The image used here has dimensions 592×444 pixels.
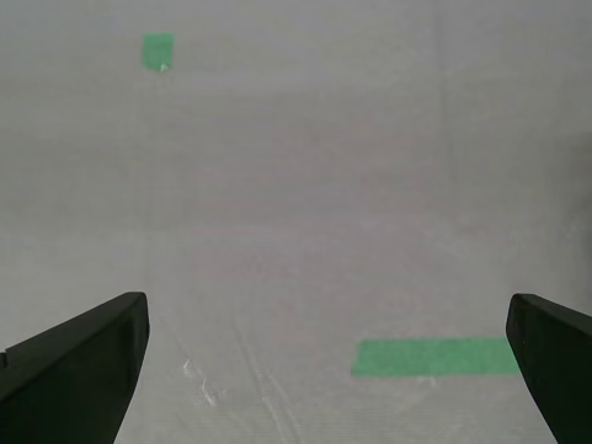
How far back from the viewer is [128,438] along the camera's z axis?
0.789 feet

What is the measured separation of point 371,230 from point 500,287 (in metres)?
0.077

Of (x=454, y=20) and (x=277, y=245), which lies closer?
(x=277, y=245)

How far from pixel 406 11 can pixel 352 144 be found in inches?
3.86

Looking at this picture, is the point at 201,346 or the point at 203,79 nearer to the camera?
the point at 201,346

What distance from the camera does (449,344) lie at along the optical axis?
257 millimetres

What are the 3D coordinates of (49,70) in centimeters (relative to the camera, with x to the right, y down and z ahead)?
(-15.1, -9.3, 29.2)

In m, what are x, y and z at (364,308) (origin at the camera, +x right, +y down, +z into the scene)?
(0.037, 0.047, 0.260)

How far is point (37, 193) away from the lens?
0.272 metres

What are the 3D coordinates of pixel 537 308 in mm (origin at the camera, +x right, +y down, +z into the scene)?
(48, 17, 96)

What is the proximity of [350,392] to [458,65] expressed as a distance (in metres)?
0.204

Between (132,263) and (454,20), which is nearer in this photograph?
(132,263)

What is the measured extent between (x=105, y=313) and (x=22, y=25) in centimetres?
28.8

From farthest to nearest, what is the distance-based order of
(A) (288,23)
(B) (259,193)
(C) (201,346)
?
(A) (288,23) > (B) (259,193) > (C) (201,346)

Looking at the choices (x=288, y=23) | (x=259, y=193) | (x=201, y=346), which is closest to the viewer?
(x=201, y=346)

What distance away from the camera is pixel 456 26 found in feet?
1.006

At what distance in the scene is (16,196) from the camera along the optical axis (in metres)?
0.271

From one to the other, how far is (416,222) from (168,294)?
0.471 feet

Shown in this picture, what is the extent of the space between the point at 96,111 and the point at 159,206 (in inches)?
2.85

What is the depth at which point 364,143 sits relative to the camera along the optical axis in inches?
11.21

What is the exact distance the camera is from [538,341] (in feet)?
0.312

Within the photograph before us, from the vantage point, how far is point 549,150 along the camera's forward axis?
287 mm

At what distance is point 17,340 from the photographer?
0.251 m
